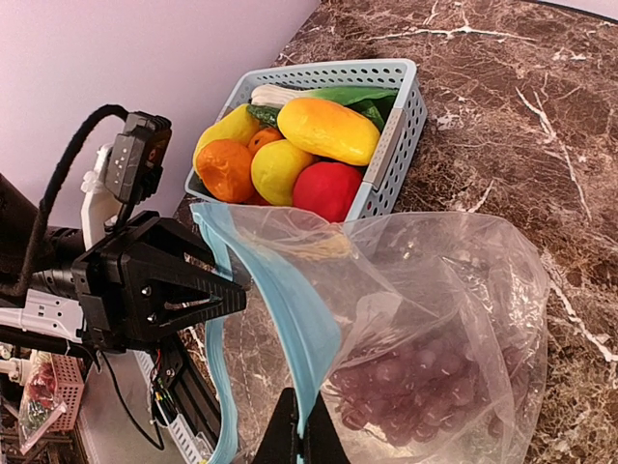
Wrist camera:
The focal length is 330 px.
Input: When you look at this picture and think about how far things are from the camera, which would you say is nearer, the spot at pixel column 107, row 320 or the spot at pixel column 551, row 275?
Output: the spot at pixel column 107, row 320
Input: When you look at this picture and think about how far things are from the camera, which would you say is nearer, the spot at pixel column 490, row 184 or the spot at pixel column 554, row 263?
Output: the spot at pixel column 554, row 263
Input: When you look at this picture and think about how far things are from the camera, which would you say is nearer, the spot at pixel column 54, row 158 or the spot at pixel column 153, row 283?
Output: the spot at pixel column 153, row 283
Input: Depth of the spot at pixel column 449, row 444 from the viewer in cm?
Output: 22.1 centimetres
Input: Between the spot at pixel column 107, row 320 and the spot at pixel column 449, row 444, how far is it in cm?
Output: 28.0 centimetres
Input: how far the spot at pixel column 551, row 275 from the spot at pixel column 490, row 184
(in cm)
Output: 10.9 centimetres
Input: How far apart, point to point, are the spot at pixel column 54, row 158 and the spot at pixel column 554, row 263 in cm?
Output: 72.1 centimetres
